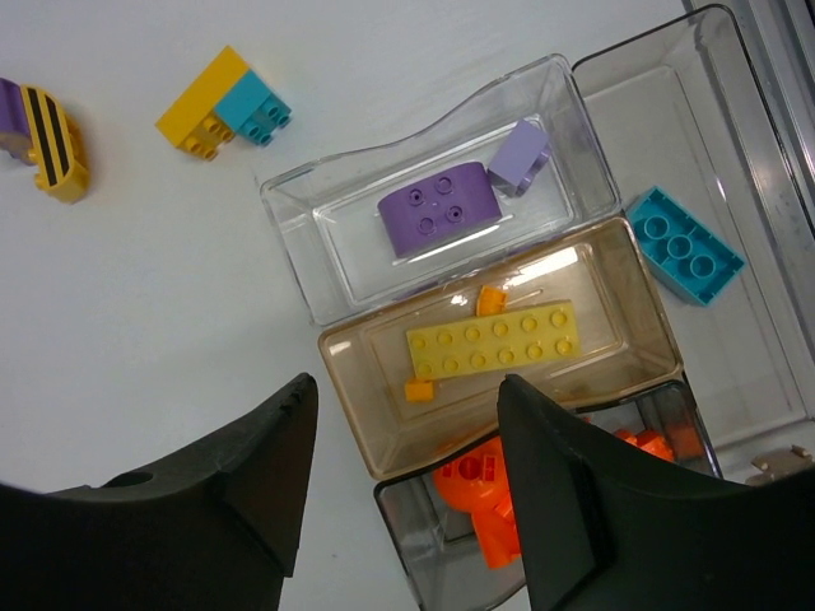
Query: Which is the closer one to the gripper tips, the teal lego near x=250, y=108 or the purple lego near x=451, y=203?
A) the teal lego B) the purple lego
Result: B
Query: How close are the fingertips to the purple brick near x=15, y=136, distance-wise?
A) 47.4 cm B) 29.2 cm
Result: B
